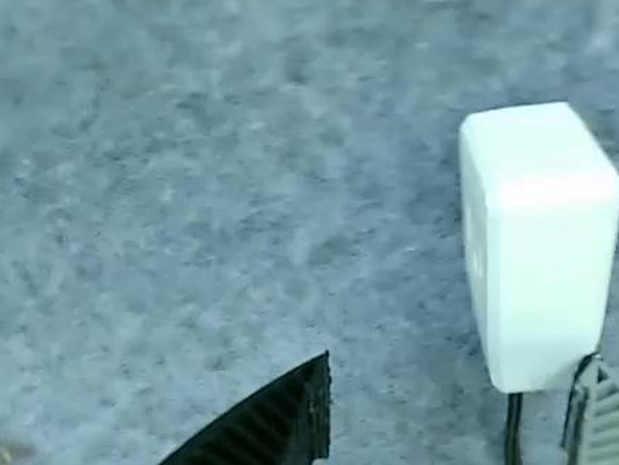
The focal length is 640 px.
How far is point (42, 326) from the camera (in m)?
0.147
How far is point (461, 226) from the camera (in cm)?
13.4
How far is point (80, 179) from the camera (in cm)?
12.8
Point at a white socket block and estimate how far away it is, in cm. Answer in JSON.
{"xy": [542, 191], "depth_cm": 10.3}
